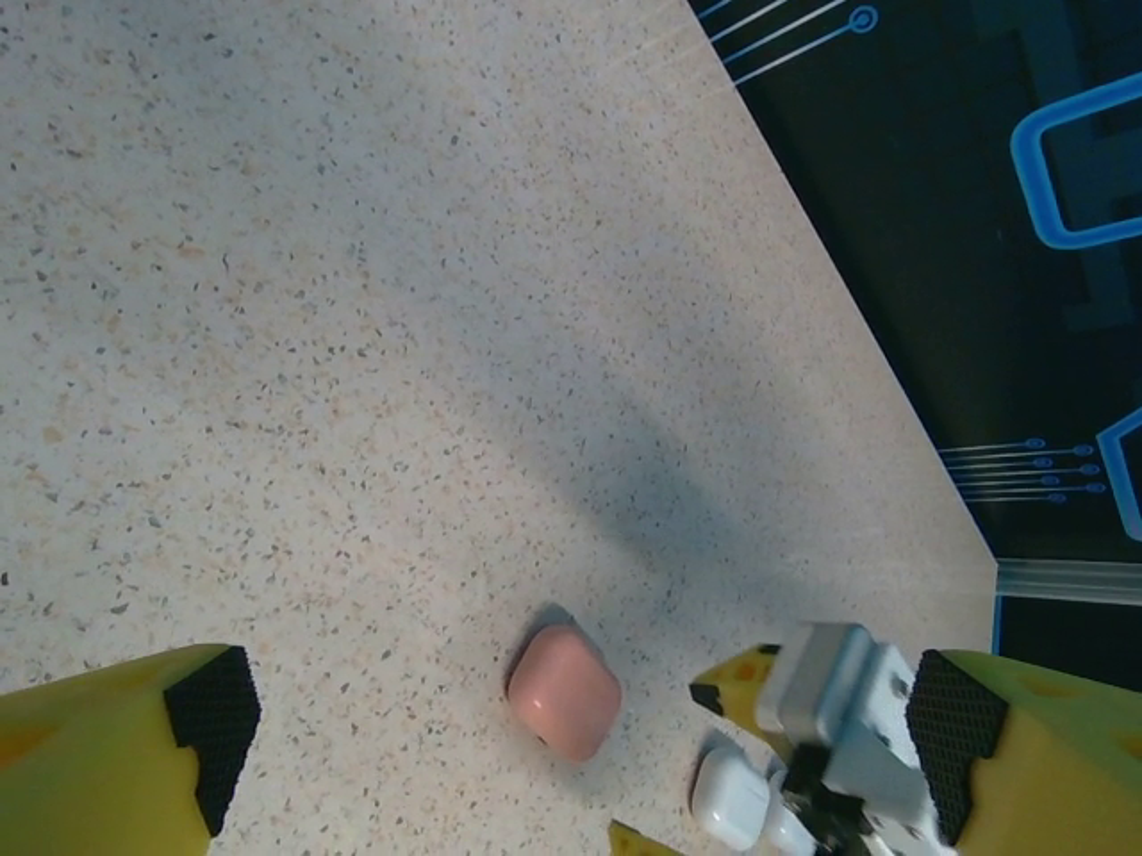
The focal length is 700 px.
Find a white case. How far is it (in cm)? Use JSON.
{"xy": [728, 798], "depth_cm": 37.9}
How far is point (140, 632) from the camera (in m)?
0.202
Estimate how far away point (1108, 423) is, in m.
0.675
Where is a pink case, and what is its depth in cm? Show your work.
Pixel: (564, 691)
Endpoints: (531, 728), (599, 660)
Apparent span = √((599 - 531)² + (728 - 660)²) = 96 px
Physical span ≈ 4.2 cm
Distance from the camera = focal length · physical span / apparent span = 700 · 4.2 / 96 = 30.6 cm
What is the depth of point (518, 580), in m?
0.309
